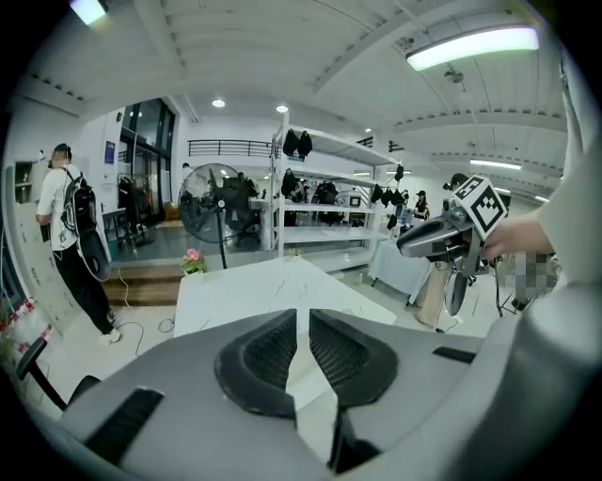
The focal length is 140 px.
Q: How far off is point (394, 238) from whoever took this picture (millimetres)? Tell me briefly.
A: In camera coordinates, point (394, 238) has a depth of 1846 millimetres.
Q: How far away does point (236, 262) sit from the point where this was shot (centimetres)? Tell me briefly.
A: Point (236, 262) is at a depth of 196.5 centimetres.
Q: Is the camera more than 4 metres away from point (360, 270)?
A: No
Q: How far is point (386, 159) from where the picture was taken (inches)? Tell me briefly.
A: Point (386, 159) has a depth from the camera of 73.3 inches.
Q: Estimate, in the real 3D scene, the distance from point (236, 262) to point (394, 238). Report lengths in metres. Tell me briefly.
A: Measured point to point, point (236, 262) and point (394, 238) are 2.328 metres apart.
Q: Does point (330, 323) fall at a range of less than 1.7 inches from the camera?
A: No
